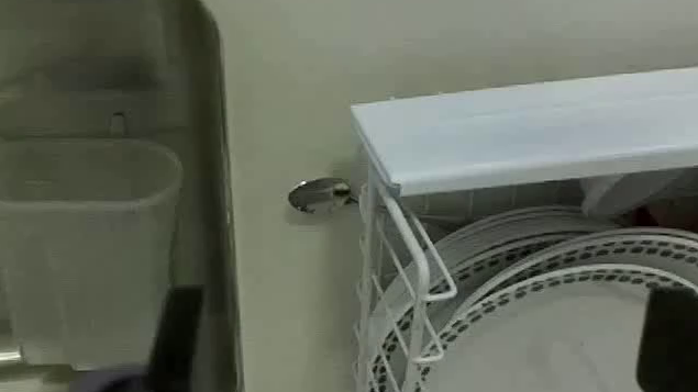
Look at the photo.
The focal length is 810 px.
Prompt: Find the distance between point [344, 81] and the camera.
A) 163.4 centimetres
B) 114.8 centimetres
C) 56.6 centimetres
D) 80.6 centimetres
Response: C

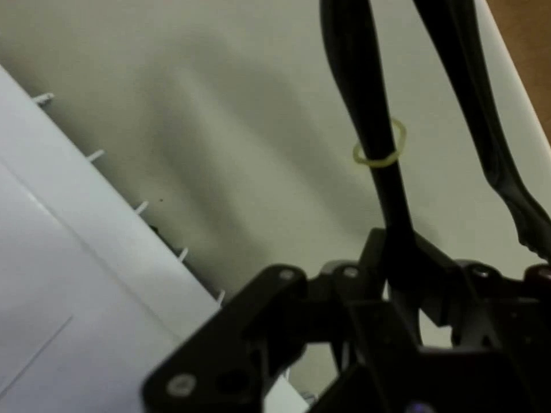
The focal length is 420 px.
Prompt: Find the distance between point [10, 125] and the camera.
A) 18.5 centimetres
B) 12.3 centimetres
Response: A

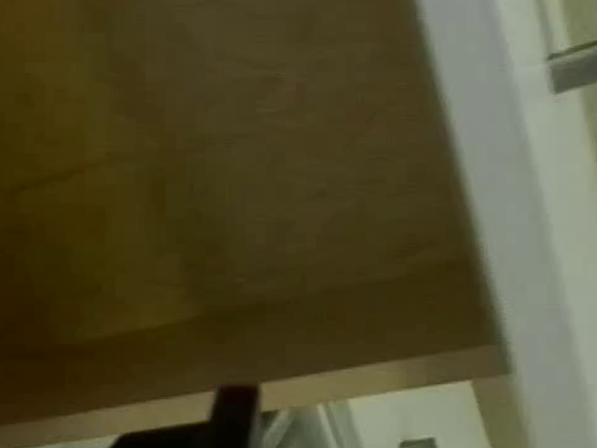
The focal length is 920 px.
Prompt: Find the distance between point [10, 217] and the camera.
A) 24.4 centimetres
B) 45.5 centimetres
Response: B

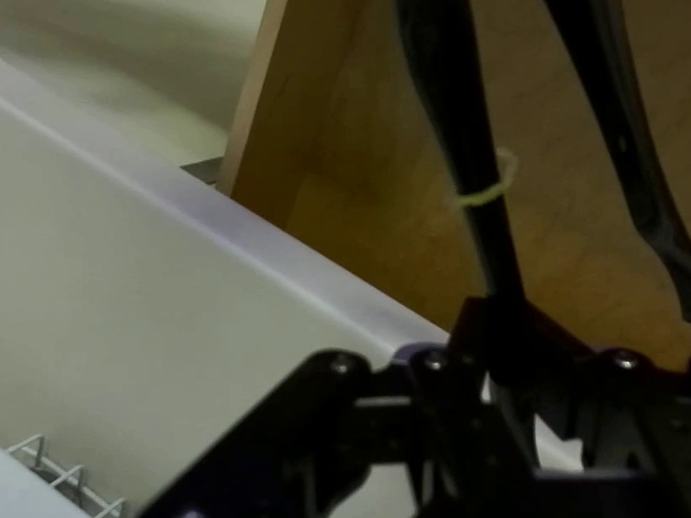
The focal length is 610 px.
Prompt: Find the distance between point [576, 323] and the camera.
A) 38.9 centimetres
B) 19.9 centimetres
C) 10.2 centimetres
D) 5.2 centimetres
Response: A

